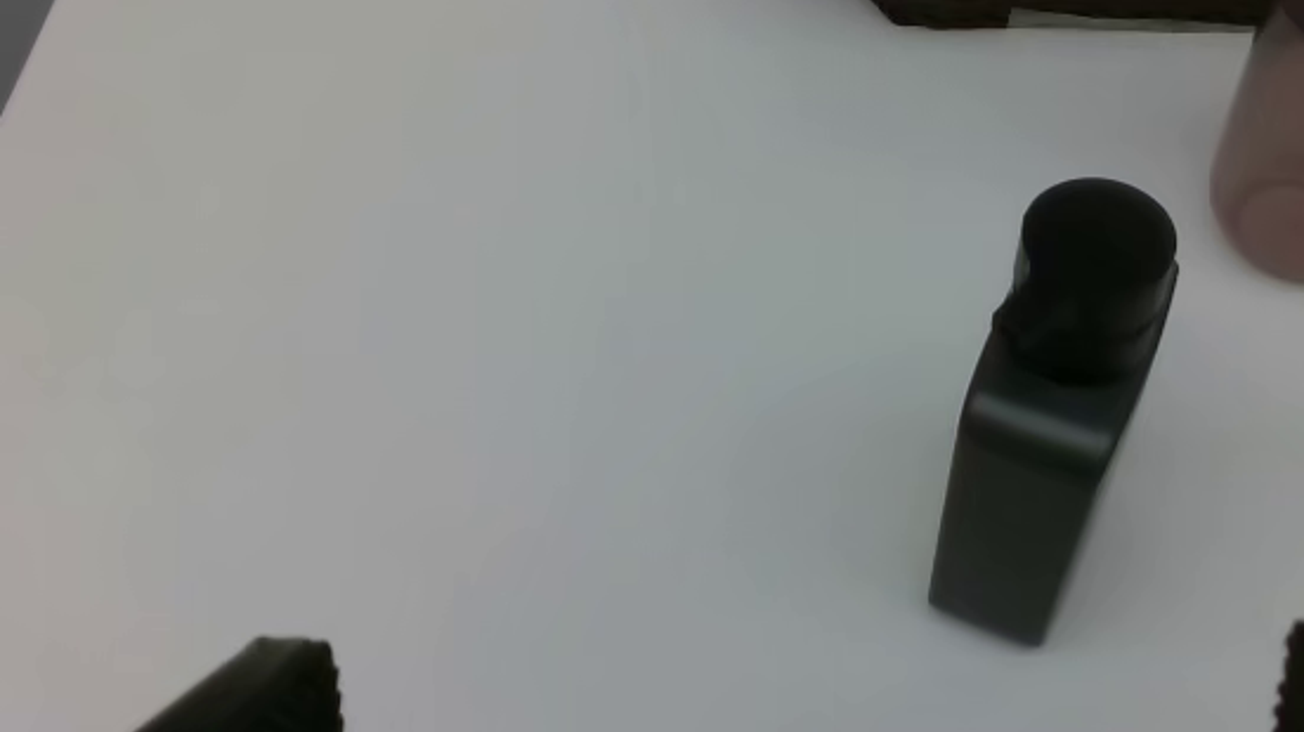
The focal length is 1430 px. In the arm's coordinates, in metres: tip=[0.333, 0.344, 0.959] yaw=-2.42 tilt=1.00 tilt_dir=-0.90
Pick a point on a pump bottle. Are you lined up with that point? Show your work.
Pump bottle: pixel (1052, 435)
Where the gripper would land if lowered straight down: below the picture
Gap right in the picture ~ 0.066 m
Gap up in the picture ~ 0.103 m
Picture right, in the arm's axes = (cos(yaw), sin(yaw)) = (cos(-2.42), sin(-2.42)) = (-0.751, -0.661)
Picture up, in the arm's axes = (-sin(yaw), cos(yaw)) = (0.661, -0.751)
Move = gap right * picture right + gap up * picture up = 0.066 * (-0.751, -0.661) + 0.103 * (0.661, -0.751) = (0.019, -0.121) m
Goal = tip + move = (0.333, 0.344) + (0.019, -0.121) = (0.352, 0.223) m
Distance to move = sqrt(0.019**2 + (-0.121)**2) = 0.122 m
Lined up (within 0.02 m)? 0.122 >= 0.02, so no
